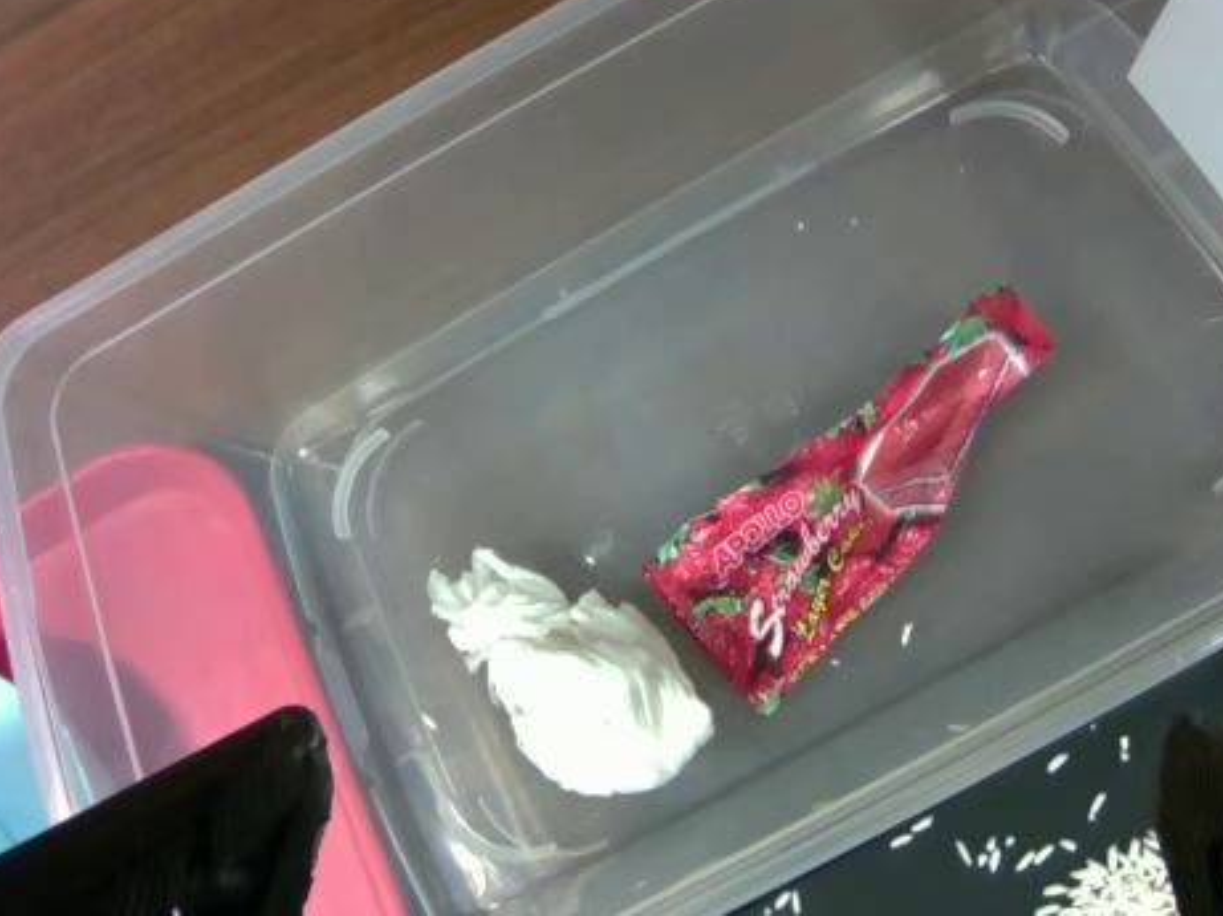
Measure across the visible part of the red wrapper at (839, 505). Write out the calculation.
Physical span ≈ 13.6 cm
Edge pixels: (701, 644), (1031, 313)
Span in pixels = √((1031 − 701)² + (644 − 313)²) = 467 px
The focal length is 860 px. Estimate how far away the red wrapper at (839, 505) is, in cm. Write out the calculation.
Depth = focal length × physical span / span in pixels = 860 × 13.6 / 467 = 25.0 cm
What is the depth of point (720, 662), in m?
0.245
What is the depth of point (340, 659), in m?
0.265
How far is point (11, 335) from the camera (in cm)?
19.9
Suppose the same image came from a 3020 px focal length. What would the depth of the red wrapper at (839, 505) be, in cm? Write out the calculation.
Depth = focal length × physical span / span in pixels = 3020 × 13.6 / 467 = 87.9 cm
